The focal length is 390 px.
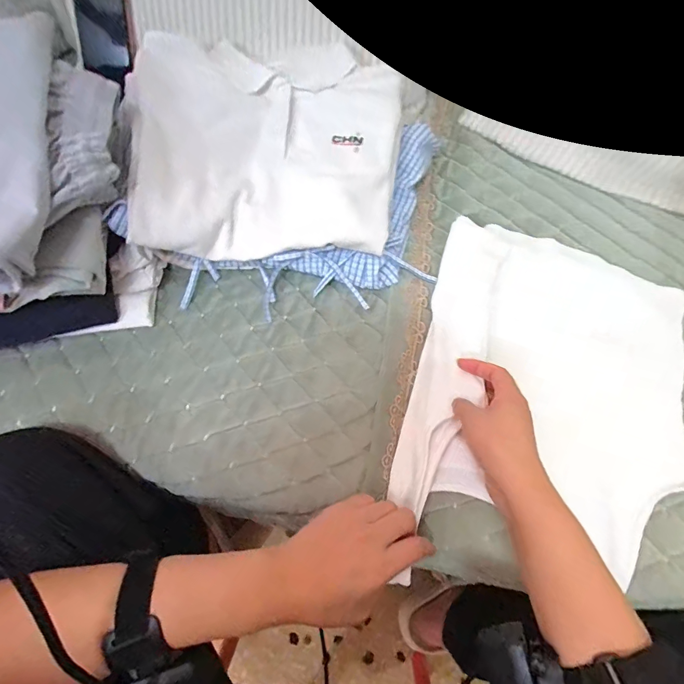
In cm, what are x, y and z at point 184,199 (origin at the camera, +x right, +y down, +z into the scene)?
(-17.9, -16.1, 44.5)

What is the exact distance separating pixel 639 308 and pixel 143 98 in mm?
648

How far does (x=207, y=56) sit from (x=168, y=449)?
48.5 cm

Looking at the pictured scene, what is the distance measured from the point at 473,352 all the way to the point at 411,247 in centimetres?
16.9

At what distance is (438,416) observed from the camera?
0.40m

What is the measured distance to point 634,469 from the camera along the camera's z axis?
382 mm

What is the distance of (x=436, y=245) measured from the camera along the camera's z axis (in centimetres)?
52.4

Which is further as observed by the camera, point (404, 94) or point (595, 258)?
point (404, 94)

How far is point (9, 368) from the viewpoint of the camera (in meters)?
0.44

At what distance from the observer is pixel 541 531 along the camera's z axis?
0.27m

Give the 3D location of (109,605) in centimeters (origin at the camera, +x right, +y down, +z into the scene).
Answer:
(-16.1, 18.3, 27.2)

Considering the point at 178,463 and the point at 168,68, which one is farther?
the point at 168,68

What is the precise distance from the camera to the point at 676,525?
1.230 feet

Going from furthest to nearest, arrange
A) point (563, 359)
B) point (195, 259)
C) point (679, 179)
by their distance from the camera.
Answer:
point (679, 179)
point (195, 259)
point (563, 359)

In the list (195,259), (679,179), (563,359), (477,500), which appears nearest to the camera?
(477,500)

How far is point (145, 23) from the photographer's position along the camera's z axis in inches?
21.76

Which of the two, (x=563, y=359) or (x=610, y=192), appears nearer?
(x=563, y=359)

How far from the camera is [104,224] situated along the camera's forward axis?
421 mm

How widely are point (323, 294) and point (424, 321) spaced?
12.5cm

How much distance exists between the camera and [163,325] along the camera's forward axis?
46.0 cm

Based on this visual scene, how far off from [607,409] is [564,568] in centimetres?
21.5

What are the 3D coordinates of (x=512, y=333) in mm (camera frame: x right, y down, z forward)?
(192, -9, 440)

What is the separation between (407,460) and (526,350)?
7.10 inches
